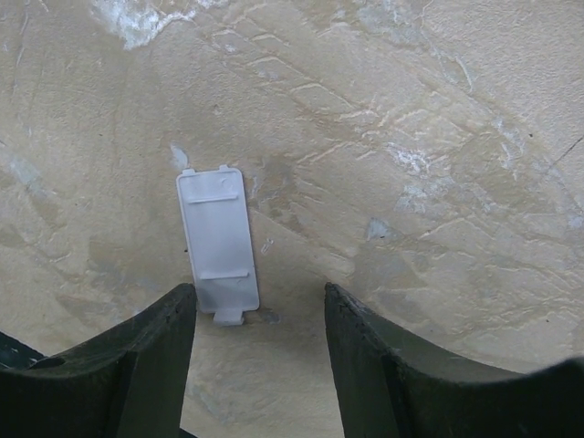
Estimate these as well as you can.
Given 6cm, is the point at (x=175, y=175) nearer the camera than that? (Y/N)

N.

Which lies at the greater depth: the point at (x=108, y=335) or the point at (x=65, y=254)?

The point at (x=65, y=254).

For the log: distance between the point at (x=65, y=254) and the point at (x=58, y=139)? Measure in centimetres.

4.5cm.

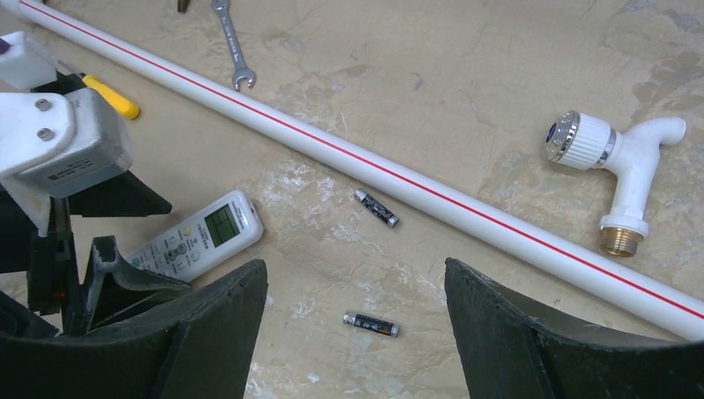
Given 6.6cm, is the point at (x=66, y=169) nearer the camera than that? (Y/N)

N.

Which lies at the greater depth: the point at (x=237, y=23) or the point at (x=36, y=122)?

The point at (x=237, y=23).

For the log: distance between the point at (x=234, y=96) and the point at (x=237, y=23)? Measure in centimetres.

11.9cm.

